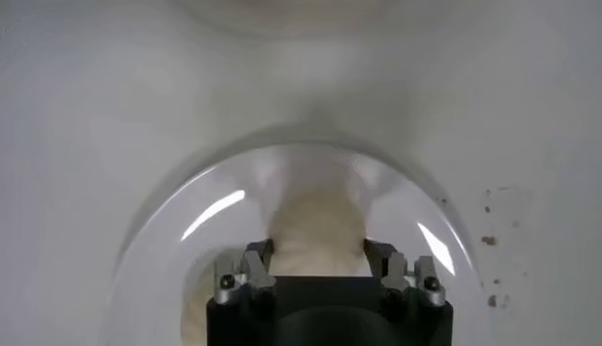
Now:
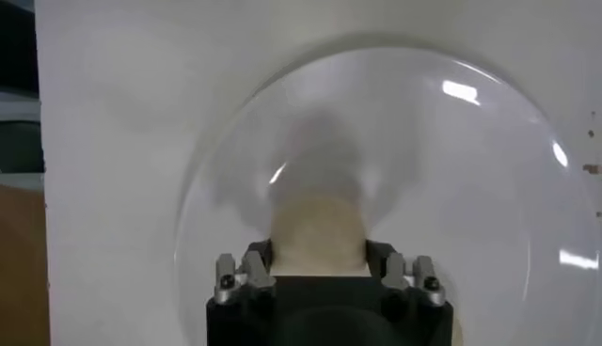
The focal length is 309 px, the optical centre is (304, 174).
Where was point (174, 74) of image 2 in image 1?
[115, 163]
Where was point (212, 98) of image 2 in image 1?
[146, 182]
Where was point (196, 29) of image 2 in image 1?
[135, 125]
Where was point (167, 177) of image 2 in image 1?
[105, 250]
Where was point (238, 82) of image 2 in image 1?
[169, 169]
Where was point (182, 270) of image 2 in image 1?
[111, 334]
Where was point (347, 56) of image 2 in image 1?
[253, 155]
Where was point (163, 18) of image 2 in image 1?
[108, 116]
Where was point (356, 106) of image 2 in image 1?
[263, 194]
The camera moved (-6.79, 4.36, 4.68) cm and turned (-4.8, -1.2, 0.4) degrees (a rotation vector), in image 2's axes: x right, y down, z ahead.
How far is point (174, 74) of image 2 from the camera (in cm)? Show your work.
Same point in image 1: (115, 163)
Lens distortion: small
Corrected for the turn = (115, 163) rotated by (4.8, 1.2, -0.4) degrees = (122, 139)
Disparity in y = 139 − 74 = 65 px
Pixels from centre = 139 − 174 = -35 px
Depth = (focal length × move down − pixels from centre × move ahead) ÷ disparity = (309 × 4.36 − (-35) × 4.68) ÷ 65 = (1347.24 − (-163.8)) ÷ 65 = 1511.04 ÷ 65 = 23.2 cm
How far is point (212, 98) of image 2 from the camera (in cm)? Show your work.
Same point in image 1: (146, 182)
Lens distortion: small
Corrected for the turn = (146, 182) rotated by (4.8, 1.2, -0.4) degrees = (154, 157)
Disparity in y = 157 − 98 = 59 px
Pixels from centre = 157 − 174 = -17 px
Depth = (focal length × move down − pixels from centre × move ahead) ÷ disparity = (309 × 4.36 − (-17) × 4.68) ÷ 59 = (1347.24 − (-79.56)) ÷ 59 = 1426.8 ÷ 59 = 24.2 cm
